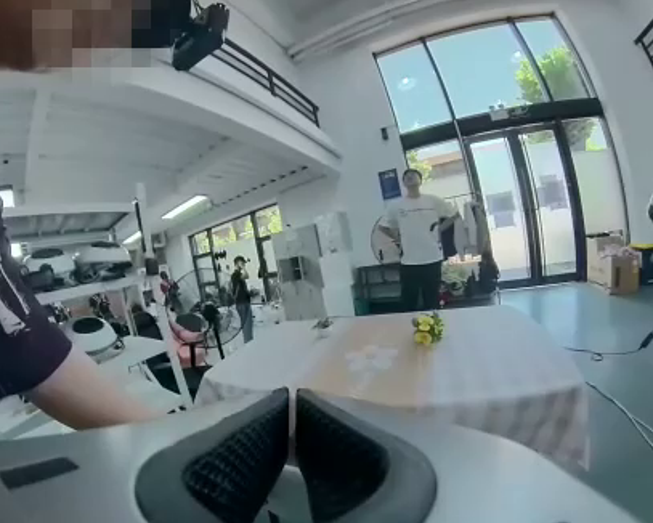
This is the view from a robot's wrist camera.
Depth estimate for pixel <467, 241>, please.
Roughly 318.6 cm

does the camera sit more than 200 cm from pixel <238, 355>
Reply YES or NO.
NO

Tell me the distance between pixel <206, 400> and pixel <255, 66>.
Roughly 376.2 cm

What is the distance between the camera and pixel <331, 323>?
Roughly 100.4 cm

